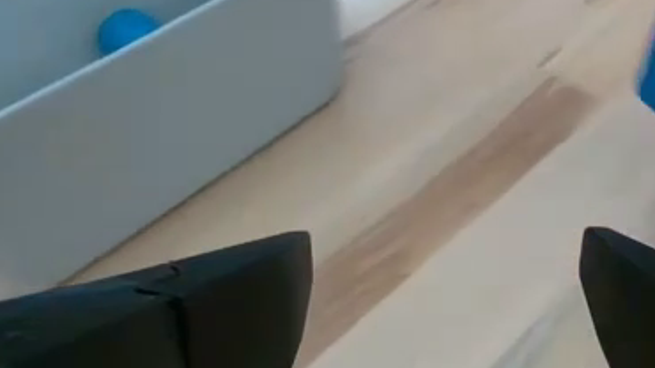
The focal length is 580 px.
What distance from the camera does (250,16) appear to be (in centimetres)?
21.7

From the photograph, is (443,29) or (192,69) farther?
(443,29)

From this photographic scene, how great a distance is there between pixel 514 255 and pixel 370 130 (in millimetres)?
91

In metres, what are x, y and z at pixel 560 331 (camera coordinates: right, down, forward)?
(0.080, 0.051, 0.191)

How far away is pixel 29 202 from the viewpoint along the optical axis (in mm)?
204

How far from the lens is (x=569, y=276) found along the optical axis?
0.20 metres

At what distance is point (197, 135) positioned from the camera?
235 millimetres

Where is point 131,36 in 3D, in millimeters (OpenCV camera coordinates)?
(-102, -78, 310)

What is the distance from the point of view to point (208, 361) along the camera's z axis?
6.8cm

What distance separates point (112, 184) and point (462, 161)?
0.14 metres

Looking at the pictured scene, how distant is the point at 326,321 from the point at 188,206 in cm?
8.4

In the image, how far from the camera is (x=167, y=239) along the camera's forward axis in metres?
0.24

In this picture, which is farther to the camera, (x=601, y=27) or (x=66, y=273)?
(x=601, y=27)

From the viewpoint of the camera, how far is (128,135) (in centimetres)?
21.3

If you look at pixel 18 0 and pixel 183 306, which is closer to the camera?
pixel 183 306

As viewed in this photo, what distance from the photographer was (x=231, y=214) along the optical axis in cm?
24.7

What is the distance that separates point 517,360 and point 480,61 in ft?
0.52

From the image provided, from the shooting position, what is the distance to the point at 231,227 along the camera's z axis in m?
0.24

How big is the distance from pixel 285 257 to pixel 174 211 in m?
0.17

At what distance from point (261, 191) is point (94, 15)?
0.477ft

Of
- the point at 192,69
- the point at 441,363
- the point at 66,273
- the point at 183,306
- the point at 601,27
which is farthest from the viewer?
the point at 601,27

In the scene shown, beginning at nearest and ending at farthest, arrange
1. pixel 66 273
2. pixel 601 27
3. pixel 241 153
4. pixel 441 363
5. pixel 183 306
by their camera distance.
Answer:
1. pixel 183 306
2. pixel 441 363
3. pixel 66 273
4. pixel 241 153
5. pixel 601 27

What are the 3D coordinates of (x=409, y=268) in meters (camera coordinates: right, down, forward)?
(0.031, 0.032, 0.216)
